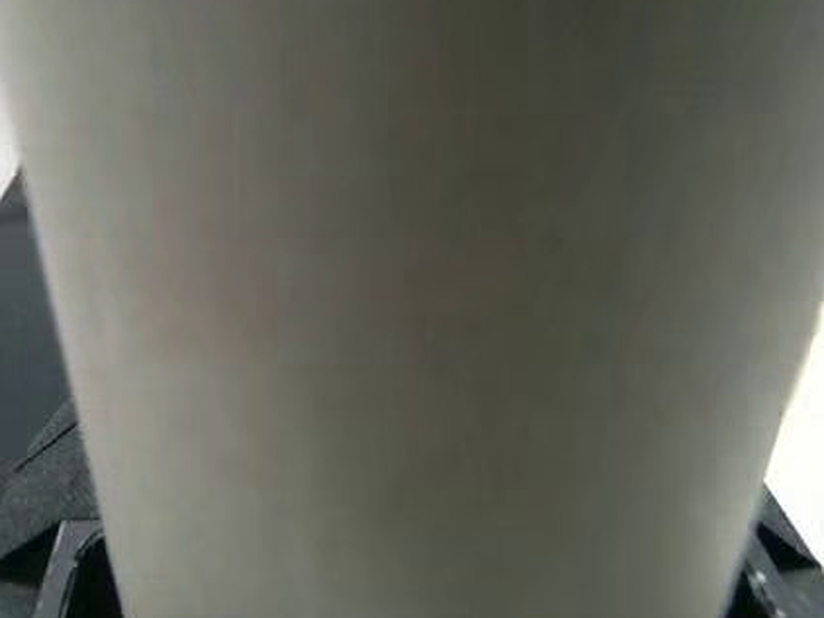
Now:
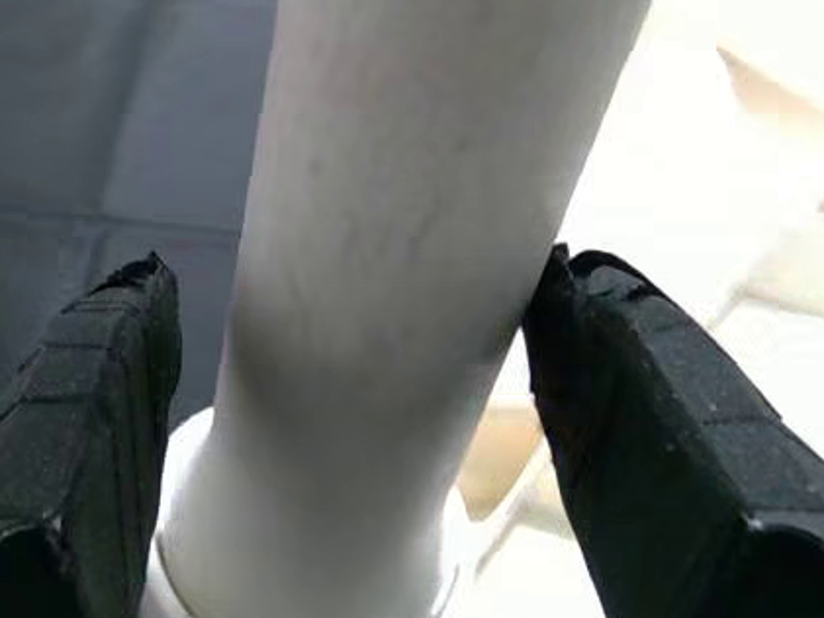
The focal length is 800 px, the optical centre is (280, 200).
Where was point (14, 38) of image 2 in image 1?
hidden
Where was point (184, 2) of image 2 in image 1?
hidden
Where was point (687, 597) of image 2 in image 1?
on the gripper
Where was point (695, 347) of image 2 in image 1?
on the gripper
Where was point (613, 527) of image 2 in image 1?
on the gripper
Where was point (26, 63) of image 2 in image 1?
hidden
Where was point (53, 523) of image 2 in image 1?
on the gripper
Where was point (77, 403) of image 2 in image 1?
on the gripper
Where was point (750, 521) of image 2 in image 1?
on the gripper
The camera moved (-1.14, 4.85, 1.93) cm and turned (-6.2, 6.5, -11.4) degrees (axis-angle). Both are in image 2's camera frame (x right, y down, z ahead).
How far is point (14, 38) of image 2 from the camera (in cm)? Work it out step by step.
Same point in image 1: hidden, so can't triangulate
Estimated depth ≈ 34.3 cm
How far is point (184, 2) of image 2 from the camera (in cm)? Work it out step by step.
Same point in image 1: hidden, so can't triangulate
Estimated depth ≈ 40.4 cm
